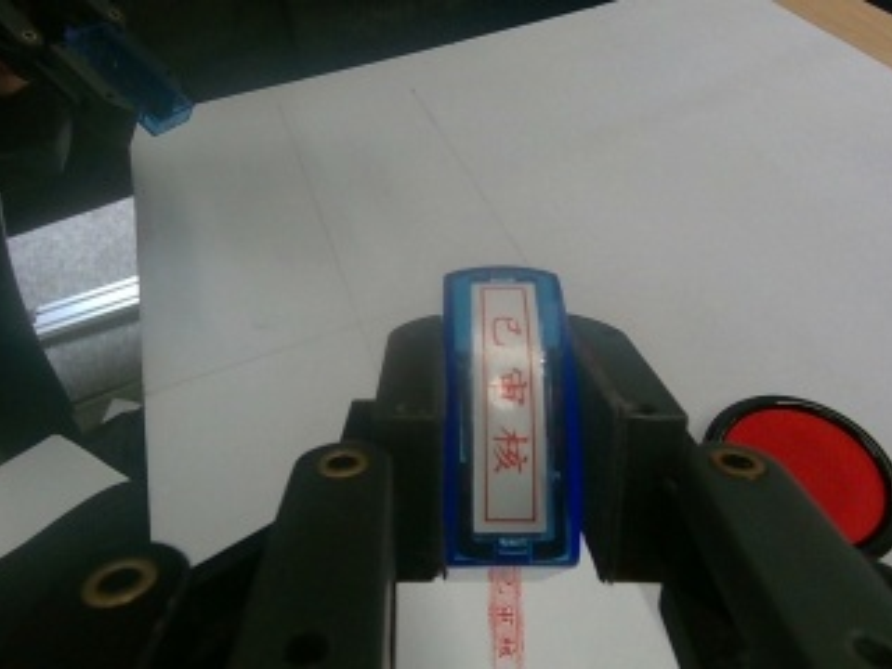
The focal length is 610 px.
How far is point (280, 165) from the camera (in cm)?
39.1
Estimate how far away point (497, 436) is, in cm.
8.9
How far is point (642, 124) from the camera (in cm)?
38.7
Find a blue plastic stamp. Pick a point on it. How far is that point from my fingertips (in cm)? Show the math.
Where the fingertips would meet: pixel (495, 368), depth ~ 11.2 cm
Blue plastic stamp: pixel (511, 450), depth ~ 8.8 cm
Forward = object depth - fingertip depth = 8.8 - 11.2 = -2.4 cm
Right of the fingertips ~ 0.0 cm
Down from the fingertips ~ 1.0 cm
Straight-line distance = sqrt(forward**2 + right**2 + down**2) = sqrt((-2.4)**2 + 0.0**2 + 1.0**2) = 2.6 cm
